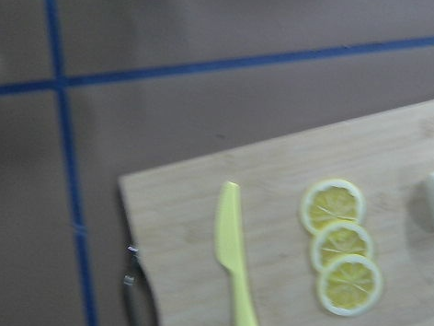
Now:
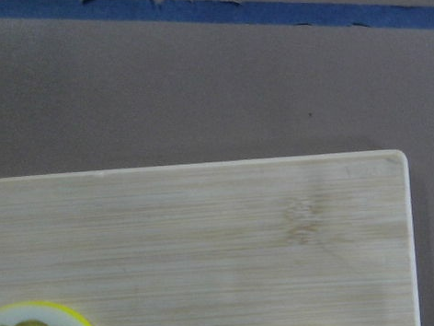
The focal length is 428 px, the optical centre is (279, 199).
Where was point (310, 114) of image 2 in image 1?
[417, 85]
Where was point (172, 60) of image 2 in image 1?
[356, 70]
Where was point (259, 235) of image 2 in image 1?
[412, 137]
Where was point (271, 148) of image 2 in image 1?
[404, 102]
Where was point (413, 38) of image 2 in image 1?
out of view
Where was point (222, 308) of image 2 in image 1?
[403, 169]
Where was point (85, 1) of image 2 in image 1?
[313, 49]
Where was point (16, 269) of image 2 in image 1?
[317, 168]
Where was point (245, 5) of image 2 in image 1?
[383, 42]
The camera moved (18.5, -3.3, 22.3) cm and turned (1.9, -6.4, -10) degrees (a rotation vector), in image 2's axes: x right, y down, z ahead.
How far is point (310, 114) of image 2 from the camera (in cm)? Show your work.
Match in image 1: (417, 85)
Lens distortion: small
Corrected for the turn = (417, 85) rotated by (-1.9, 6.4, 10) degrees = (488, 126)
Parallax in x = 488 - 310 = 178 px
Pixels from centre = 488 - 279 = 209 px
Depth = (focal length * move right - pixels from centre * move ahead) / parallax = (428 * 18.5 - 209 * 22.3) / 178 = (7918 - 4660.7) / 178 = 3257.3 / 178 = 18.3 cm
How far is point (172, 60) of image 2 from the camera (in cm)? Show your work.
Match in image 1: (356, 70)
Lens distortion: small
Corrected for the turn = (356, 70) rotated by (-1.9, 6.4, 10) degrees = (426, 101)
Parallax in x = 426 - 172 = 254 px
Pixels from centre = 426 - 279 = 147 px
Depth = (focal length * move right - pixels from centre * move ahead) / parallax = (428 * 18.5 - 147 * 22.3) / 254 = (7918 - 3278.1) / 254 = 4639.9 / 254 = 18.3 cm
